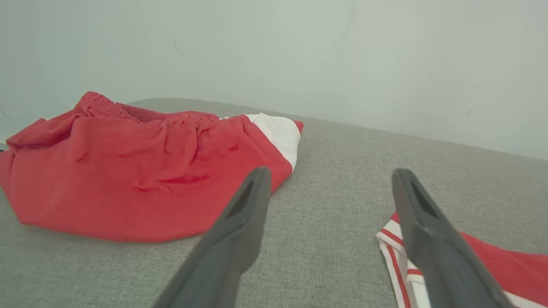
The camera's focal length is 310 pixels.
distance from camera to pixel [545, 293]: 7.3 inches.
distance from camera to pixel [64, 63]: 27.3 inches.
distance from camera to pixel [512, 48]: 19.1 inches.
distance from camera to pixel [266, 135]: 12.1 inches.
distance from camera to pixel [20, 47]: 27.5 inches.
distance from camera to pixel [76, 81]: 27.8 inches.
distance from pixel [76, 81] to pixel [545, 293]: 33.2 inches.
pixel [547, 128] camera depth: 20.8 inches.
